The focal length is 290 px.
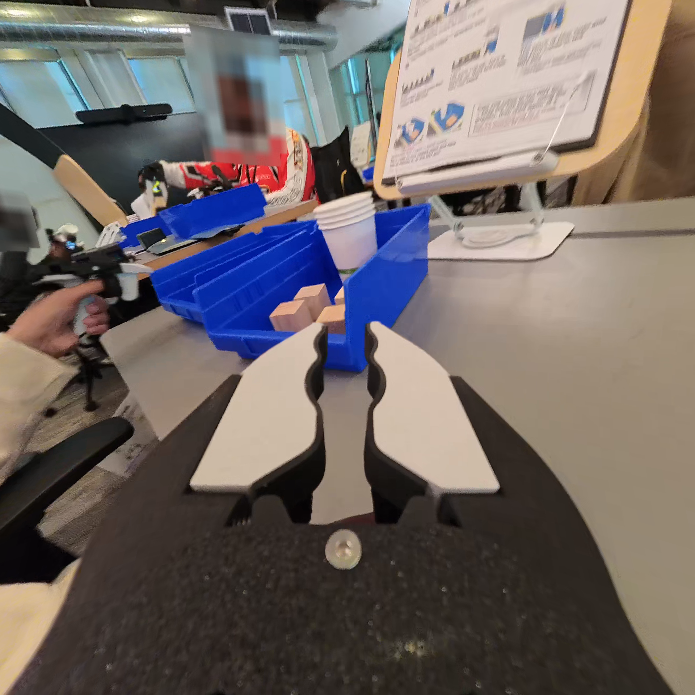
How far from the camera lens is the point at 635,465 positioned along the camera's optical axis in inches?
6.48

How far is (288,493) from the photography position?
6.9 centimetres

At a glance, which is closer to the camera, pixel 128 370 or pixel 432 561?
pixel 432 561

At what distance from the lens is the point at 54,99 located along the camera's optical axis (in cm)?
356.1

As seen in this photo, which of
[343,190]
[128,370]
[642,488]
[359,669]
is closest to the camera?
[359,669]

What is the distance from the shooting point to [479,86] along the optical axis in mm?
384

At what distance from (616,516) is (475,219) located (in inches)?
25.94

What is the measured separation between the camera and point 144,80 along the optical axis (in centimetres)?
396.2

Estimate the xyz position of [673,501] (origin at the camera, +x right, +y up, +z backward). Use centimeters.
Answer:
(16.4, -7.7, -14.7)

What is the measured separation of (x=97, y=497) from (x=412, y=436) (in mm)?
1742

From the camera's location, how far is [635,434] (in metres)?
0.179

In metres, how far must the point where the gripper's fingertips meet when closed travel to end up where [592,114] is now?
0.393

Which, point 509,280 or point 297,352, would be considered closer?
point 297,352

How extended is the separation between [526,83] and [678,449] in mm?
419

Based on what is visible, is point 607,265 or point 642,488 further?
point 607,265

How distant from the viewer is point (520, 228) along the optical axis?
516mm

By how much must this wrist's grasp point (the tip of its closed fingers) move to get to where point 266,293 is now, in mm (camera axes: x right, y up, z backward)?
(-119, 71, -287)

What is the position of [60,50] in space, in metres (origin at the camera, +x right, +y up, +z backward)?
(-3.340, 3.453, -3.390)

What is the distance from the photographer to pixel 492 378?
24.9cm

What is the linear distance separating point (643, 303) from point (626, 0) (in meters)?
0.304

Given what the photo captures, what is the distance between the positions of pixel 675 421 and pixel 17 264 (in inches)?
26.88

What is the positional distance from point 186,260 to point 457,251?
531 millimetres

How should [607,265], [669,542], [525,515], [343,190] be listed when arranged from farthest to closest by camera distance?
[343,190], [607,265], [669,542], [525,515]

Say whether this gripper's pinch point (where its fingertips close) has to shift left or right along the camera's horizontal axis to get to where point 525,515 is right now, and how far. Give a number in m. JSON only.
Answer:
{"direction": "right", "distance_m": 0.036}

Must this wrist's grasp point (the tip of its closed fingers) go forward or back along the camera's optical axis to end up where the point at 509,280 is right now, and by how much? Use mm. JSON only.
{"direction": "forward", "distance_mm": 244}

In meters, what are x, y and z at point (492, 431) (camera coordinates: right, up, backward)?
(0.038, -0.022, -0.076)

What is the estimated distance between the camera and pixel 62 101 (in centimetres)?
360.8
